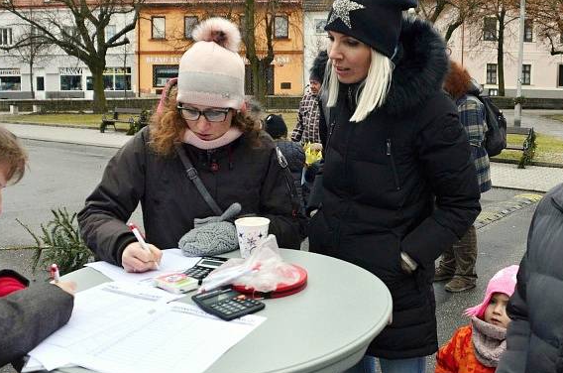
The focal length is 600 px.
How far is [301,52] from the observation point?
42.8 metres

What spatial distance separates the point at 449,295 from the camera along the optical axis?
16.9 ft

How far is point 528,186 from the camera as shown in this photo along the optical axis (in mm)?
10553

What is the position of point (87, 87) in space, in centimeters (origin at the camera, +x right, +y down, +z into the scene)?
(-1567, -803, 4953)

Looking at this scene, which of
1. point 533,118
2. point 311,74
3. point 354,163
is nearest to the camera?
point 354,163

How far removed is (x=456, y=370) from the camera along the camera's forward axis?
2.48 meters

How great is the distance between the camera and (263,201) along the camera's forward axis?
2601 mm

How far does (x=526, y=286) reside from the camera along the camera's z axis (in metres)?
1.71

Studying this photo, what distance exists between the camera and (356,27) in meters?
2.22

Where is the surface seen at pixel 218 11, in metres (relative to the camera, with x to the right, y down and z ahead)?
(-3.26, -9.10, 31.14)

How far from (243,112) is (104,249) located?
31.5 inches

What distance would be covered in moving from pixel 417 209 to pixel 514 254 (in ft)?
14.9

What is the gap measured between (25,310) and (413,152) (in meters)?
1.41

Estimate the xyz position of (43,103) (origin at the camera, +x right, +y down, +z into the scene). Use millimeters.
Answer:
(-13962, -4884, 36077)

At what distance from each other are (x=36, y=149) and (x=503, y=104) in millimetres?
26353

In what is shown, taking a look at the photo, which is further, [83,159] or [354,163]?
[83,159]

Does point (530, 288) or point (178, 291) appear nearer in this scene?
point (530, 288)

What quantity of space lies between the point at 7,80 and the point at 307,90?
50176 millimetres

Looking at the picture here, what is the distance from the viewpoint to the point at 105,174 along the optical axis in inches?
100

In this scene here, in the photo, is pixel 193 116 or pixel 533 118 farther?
pixel 533 118

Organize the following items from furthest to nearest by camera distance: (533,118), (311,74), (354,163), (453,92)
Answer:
1. (533,118)
2. (453,92)
3. (311,74)
4. (354,163)

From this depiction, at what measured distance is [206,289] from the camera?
194 centimetres

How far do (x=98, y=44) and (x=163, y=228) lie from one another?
107ft
